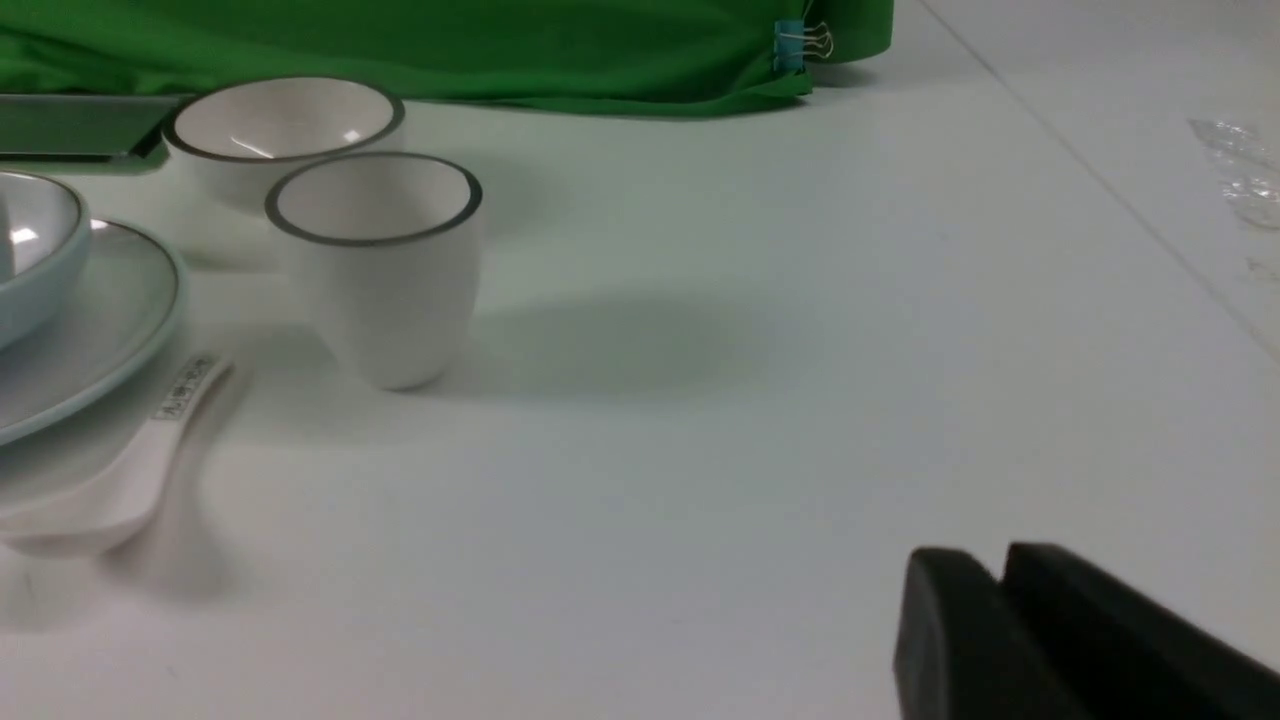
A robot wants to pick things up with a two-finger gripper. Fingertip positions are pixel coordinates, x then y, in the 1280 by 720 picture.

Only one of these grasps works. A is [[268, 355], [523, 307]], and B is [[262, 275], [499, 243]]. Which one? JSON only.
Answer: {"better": "B", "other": "slips"}

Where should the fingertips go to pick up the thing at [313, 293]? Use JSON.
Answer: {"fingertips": [[260, 268], [501, 239]]}

